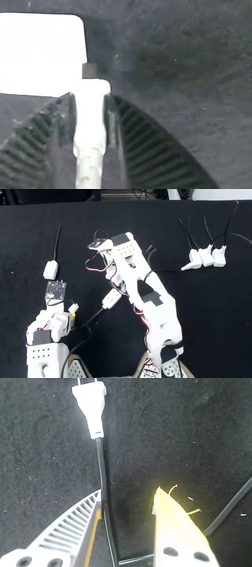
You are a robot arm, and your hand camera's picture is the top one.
- Please tell me the depth of the white outlet block seen at 22,54 as seen from the camera. Report lengths in inches.
- around 5.6 inches
- Now find how far the point at 176,17 is from the white outlet block seen at 22,54. Report lengths in inches.
- around 2.6 inches
- Check which of the point at 125,114 and the point at 159,74 is farther from the camera.
- the point at 159,74
- Determine the distance from the point at 75,68 to the point at 83,28. Report lengths in inches.
- around 0.7 inches
- Report the depth value at the point at 176,17. Report lengths in inches.
- around 5.2 inches
- Estimate how far from the lens the point at 155,21 is. Report lengths in inches.
- around 5.3 inches
